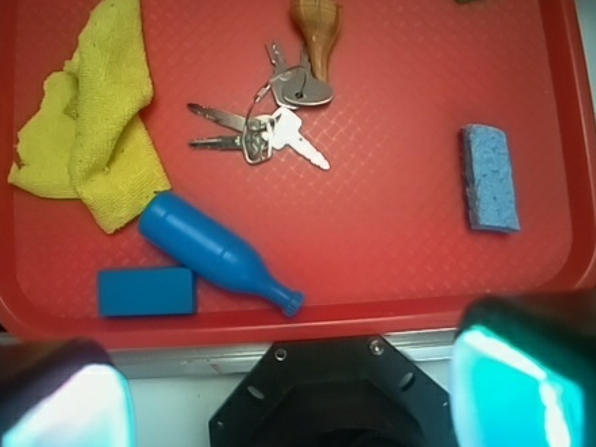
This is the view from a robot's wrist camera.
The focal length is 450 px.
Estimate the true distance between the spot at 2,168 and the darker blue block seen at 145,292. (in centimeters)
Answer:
14.2 centimeters
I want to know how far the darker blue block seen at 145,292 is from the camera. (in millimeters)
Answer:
Approximately 298 millimeters.
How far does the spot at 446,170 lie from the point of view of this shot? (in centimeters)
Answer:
About 32.7 centimeters.
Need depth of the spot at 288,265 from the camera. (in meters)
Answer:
Approximately 0.319 meters.
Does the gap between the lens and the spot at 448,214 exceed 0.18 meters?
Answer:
Yes
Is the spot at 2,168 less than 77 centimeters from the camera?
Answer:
Yes
